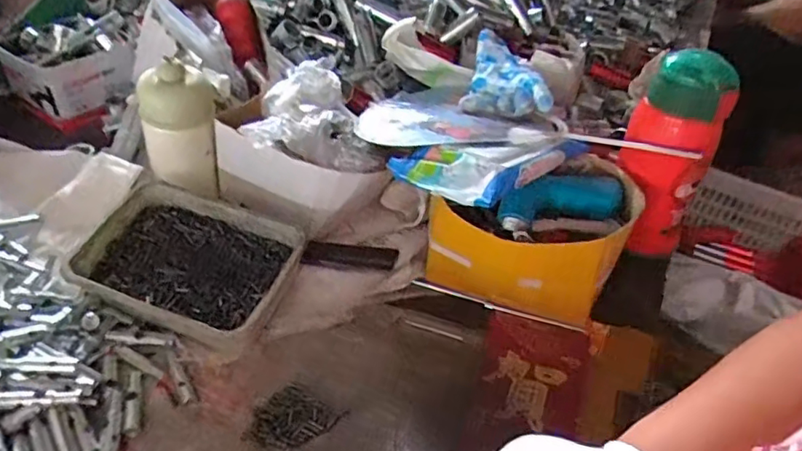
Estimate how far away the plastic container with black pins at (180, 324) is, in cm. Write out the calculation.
Edges: (99, 224), (280, 299)
Actual size: about 17.0 cm
Apparent size = sqrt((280 - 99)^2 + (299 - 224)^2) = 196 px
Focal length: about 570 px
Distance = focal length * actual size / apparent size = 570 * 17.0 / 196 = 49.4 cm
